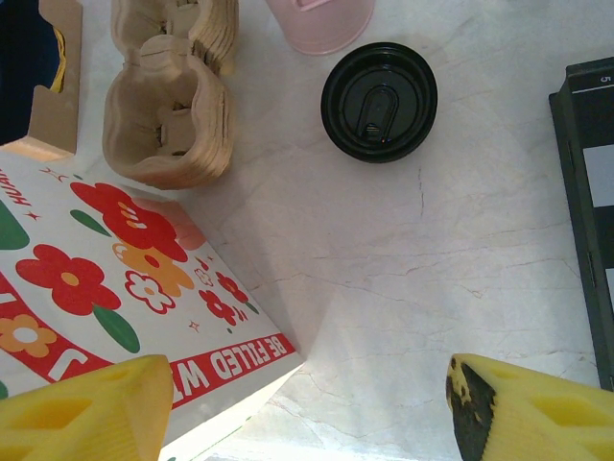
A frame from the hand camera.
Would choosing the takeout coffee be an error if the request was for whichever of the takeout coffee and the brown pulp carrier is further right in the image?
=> No
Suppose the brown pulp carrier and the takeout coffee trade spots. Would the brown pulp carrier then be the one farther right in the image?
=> Yes
